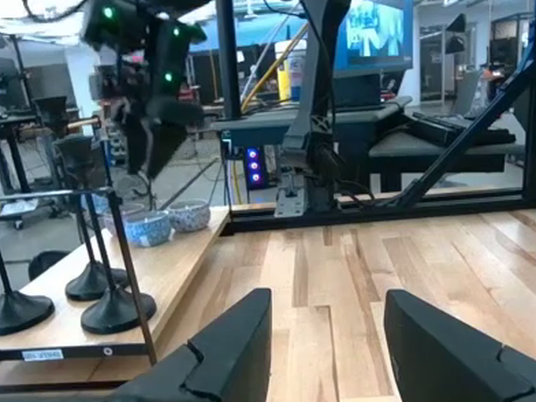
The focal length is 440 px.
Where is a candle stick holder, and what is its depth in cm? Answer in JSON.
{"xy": [19, 309], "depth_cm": 52.6}
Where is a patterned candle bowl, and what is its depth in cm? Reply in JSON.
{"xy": [190, 224], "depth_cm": 89.2}
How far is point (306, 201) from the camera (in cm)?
93.3
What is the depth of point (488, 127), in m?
0.956
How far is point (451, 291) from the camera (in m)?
0.607
